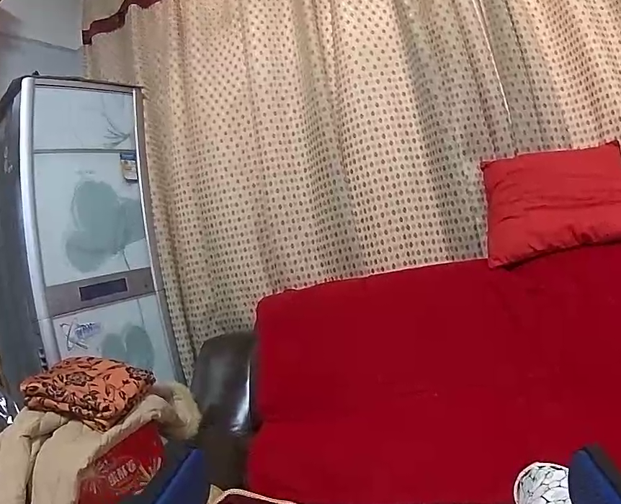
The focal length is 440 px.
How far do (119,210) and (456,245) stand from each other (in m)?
1.06

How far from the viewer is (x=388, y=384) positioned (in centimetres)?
90.6

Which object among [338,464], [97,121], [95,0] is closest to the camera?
[338,464]

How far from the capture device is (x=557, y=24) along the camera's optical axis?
1.03m

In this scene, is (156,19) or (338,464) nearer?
(338,464)

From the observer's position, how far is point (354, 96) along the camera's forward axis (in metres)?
1.22

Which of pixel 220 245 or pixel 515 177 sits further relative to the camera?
pixel 220 245

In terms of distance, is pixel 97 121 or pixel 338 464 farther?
pixel 97 121

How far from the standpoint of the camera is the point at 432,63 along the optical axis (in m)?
1.13

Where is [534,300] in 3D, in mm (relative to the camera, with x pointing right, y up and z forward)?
(468, -93, 833)

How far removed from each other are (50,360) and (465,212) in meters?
1.23

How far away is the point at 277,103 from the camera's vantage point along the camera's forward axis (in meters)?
1.31

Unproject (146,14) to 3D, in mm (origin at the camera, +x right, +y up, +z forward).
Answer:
(-709, 999, 1554)

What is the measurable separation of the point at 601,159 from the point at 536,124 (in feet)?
0.68

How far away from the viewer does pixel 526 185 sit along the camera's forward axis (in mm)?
1007

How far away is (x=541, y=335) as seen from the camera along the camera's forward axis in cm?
79.4

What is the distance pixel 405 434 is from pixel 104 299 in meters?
0.97

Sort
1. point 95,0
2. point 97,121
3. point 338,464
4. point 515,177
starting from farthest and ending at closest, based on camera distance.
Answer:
point 95,0 → point 97,121 → point 515,177 → point 338,464

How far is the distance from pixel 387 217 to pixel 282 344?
17.72 inches

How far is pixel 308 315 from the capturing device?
110.1cm

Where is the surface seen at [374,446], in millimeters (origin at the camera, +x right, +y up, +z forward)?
(124, -398, 836)

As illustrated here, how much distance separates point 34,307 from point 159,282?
1.547ft

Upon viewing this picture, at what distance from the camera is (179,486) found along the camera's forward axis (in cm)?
9.6
